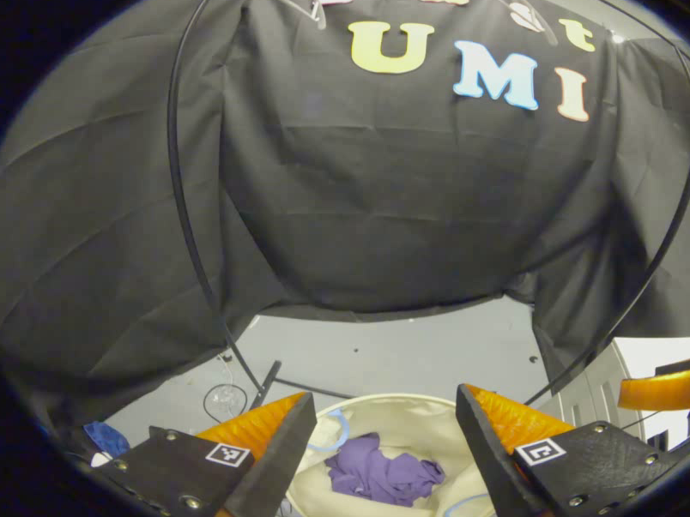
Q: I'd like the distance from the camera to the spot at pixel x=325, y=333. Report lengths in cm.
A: 124.0 centimetres
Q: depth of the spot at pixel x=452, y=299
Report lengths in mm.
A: 1225 millimetres
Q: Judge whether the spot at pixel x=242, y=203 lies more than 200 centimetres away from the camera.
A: nope
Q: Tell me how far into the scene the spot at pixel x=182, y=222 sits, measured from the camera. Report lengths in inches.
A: 18.6 inches
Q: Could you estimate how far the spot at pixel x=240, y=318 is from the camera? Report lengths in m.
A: 1.259 metres
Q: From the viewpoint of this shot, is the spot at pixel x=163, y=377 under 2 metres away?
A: yep
